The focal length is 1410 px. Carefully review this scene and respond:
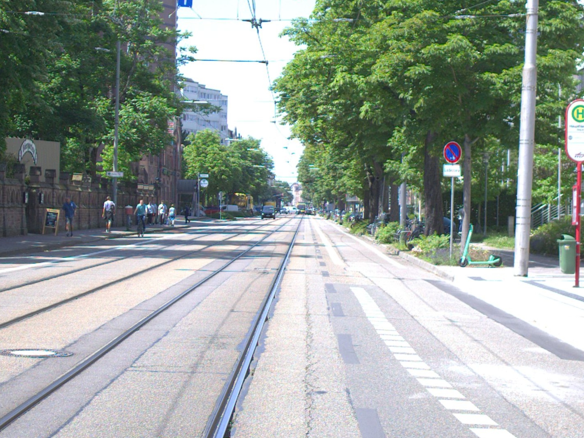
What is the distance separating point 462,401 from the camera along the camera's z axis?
1156 cm

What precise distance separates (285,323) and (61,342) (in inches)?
163

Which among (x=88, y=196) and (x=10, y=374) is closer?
(x=10, y=374)

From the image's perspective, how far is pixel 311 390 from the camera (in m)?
11.9

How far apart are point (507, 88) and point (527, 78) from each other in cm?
70

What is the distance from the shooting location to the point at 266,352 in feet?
49.5

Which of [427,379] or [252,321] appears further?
[252,321]

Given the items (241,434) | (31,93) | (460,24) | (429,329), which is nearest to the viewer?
(241,434)

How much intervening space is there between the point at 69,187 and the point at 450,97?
30.2m

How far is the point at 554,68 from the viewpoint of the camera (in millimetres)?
38264

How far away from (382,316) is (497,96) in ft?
64.4

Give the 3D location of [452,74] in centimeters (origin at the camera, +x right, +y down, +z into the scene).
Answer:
(444, -396, 3921)

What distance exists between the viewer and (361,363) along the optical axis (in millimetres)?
13997

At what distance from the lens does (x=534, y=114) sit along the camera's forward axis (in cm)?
3798

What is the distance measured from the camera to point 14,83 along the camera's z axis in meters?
57.8

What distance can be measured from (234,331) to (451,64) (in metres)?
21.8

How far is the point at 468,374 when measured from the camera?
44.3ft

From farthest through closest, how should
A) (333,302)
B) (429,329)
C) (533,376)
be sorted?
(333,302) > (429,329) > (533,376)

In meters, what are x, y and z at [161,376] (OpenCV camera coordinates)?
(-1.17, 1.40, 12.63)

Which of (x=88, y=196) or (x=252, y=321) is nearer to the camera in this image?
(x=252, y=321)

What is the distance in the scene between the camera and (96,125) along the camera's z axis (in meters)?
76.5

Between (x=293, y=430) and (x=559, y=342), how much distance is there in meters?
9.09

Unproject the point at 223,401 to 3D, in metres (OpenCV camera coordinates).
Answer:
(-0.53, 1.42, 11.02)
